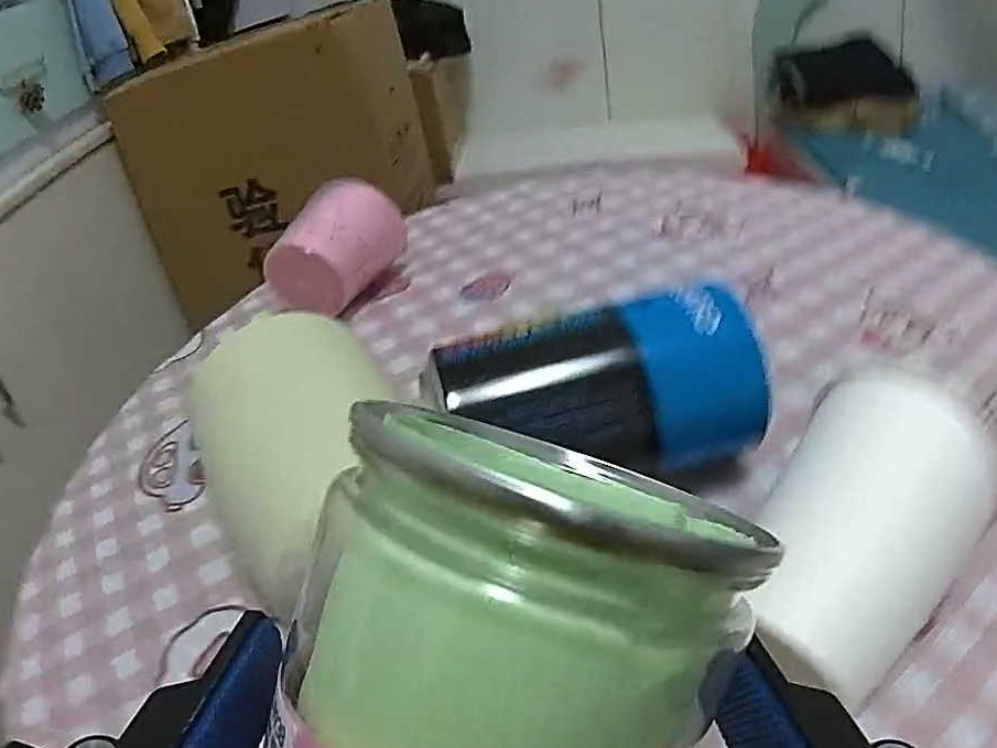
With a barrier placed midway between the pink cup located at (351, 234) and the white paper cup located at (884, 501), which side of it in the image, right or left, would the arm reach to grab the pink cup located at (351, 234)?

Left.

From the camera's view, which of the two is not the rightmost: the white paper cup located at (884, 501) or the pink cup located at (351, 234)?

The pink cup.

